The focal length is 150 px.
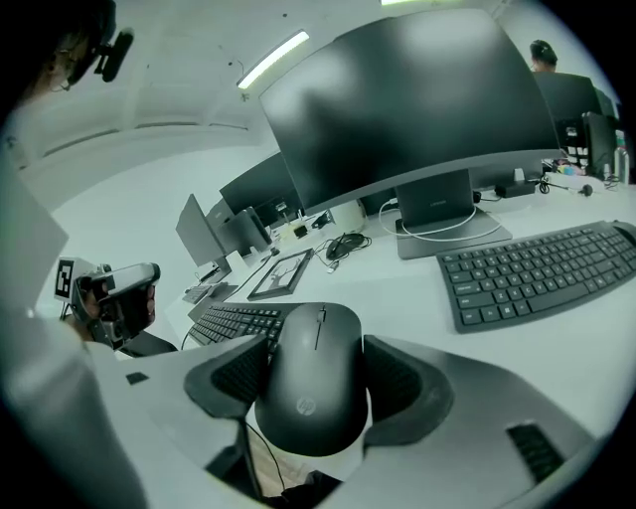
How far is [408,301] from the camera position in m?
0.177

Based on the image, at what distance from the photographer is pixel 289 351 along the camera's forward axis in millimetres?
97

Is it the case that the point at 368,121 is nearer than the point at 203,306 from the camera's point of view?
Yes

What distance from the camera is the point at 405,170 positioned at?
201 millimetres

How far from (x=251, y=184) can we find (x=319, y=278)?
81.2 cm

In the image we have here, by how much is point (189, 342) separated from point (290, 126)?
614mm

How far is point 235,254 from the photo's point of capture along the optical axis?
2.136 feet

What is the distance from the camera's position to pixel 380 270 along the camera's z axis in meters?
0.257

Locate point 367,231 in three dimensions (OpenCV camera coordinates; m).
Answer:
(0.147, -0.080, 0.428)

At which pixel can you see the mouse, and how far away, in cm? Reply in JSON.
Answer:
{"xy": [312, 393], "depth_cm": 7.3}

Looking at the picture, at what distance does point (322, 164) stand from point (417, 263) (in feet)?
0.813

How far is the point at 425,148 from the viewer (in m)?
0.170

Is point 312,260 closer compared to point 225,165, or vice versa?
point 312,260

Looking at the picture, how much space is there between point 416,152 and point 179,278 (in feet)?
7.452

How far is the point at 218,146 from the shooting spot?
85.00 inches

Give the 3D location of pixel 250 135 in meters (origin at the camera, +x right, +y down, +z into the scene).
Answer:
(-1.646, -3.021, 2.898)

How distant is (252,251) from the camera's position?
848mm

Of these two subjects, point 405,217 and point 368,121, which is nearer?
point 368,121
